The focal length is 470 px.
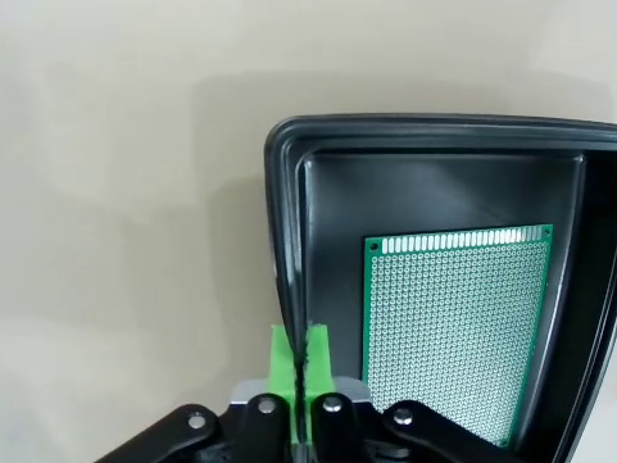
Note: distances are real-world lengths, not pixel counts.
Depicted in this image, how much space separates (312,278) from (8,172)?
11.7 cm

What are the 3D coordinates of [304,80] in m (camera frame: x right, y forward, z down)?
(-0.001, 0.147, -0.050)

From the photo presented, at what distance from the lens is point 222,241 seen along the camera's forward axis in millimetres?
160

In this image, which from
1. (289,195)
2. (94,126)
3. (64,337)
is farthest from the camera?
(64,337)

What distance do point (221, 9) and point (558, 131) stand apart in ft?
0.373

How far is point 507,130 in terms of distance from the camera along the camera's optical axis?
0.407 feet

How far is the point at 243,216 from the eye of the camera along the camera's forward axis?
15.8 centimetres

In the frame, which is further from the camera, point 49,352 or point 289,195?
point 49,352

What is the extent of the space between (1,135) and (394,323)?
15.9 centimetres

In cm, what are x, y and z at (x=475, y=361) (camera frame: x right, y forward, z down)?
(6.7, 17.3, 5.3)

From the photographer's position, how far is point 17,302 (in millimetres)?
158

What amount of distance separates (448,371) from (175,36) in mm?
160

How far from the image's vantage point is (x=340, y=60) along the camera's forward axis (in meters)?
0.146

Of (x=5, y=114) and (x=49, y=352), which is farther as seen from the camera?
(x=49, y=352)

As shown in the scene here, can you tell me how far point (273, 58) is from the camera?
0.143m

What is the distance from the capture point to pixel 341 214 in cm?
14.8

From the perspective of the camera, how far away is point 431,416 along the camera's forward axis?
0.336ft
